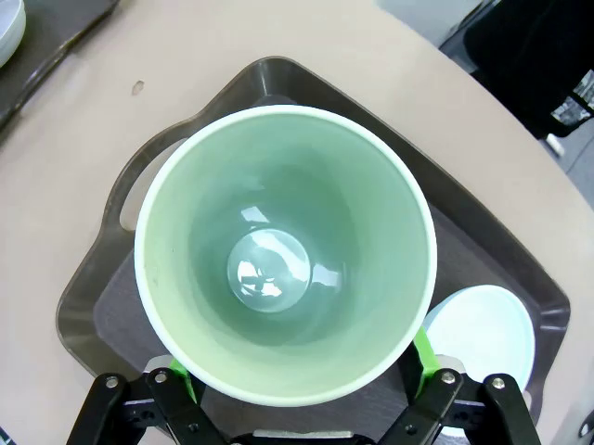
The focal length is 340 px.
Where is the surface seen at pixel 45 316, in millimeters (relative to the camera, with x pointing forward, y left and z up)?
(221, 217, -73)

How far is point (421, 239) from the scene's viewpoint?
0.306 feet

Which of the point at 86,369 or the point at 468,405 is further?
the point at 86,369

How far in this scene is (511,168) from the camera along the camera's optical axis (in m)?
0.302

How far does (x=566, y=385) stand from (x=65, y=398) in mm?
520

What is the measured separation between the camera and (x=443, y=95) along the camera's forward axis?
0.302m

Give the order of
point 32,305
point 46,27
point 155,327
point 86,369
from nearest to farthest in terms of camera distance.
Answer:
point 155,327 → point 86,369 → point 32,305 → point 46,27

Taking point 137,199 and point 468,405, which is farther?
point 137,199

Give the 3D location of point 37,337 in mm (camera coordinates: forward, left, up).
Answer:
(217, 227, -93)

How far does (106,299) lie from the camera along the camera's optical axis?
0.230 metres

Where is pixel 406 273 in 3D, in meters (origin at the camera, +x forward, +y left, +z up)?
(0.101, -0.033, -0.014)

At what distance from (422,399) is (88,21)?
420mm

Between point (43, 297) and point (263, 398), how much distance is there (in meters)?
0.256

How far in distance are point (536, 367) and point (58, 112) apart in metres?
0.524

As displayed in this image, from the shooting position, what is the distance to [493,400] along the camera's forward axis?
0.078 meters

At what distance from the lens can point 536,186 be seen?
30.4 centimetres

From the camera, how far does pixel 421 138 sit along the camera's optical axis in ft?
0.951

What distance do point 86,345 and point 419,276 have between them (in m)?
0.240

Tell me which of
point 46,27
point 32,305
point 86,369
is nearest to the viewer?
point 86,369

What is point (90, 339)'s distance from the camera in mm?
215

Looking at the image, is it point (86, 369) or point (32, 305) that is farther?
point (32, 305)

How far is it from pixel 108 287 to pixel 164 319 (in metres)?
0.189

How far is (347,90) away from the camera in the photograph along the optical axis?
0.287 m
